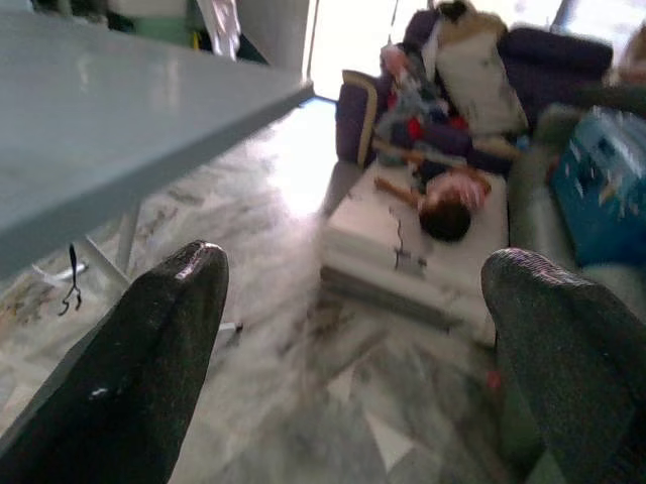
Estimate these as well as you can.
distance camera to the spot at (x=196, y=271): 82 mm
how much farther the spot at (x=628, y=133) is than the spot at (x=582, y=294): 918 mm
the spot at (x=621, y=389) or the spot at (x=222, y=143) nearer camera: the spot at (x=621, y=389)
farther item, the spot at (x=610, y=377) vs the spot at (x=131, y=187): the spot at (x=131, y=187)
